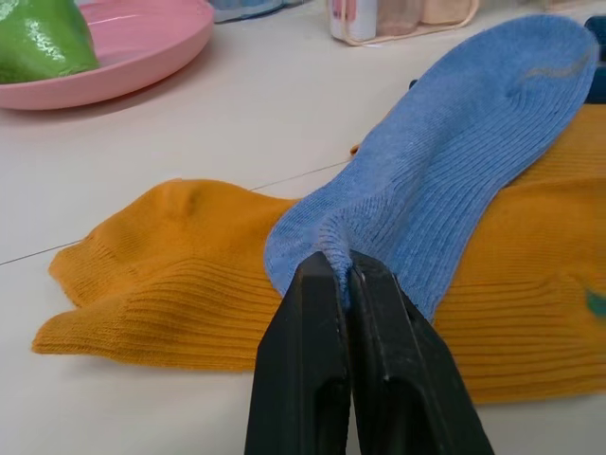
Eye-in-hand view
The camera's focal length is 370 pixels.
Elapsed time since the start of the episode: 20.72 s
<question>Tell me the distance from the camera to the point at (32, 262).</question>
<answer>Its depth is about 17.3 centimeters.</answer>
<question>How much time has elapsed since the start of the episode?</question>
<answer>20.72 s</answer>
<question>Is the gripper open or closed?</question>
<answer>Closed</answer>
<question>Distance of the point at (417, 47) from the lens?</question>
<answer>I'd estimate 30.2 centimeters.</answer>
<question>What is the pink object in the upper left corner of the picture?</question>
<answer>A pink plate or shallow dish</answer>
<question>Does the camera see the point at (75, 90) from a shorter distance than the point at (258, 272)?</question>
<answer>no</answer>
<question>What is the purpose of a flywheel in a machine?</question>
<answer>A flywheel stores rotational energy and helps to keep the machine's speed steady.</answer>
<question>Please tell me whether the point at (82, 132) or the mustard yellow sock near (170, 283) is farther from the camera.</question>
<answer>The point at (82, 132) is further away.</answer>
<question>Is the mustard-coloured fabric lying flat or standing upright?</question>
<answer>Lying flat</answer>
